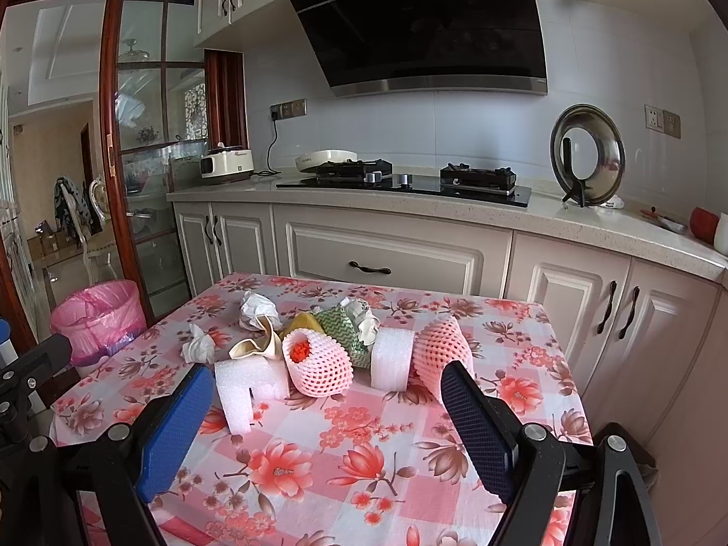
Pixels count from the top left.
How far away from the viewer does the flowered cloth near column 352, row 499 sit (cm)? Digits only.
26.5
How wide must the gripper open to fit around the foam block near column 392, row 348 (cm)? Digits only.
5.1
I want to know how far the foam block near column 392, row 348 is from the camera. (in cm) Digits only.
39.5
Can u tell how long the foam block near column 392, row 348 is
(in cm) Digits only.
8.6
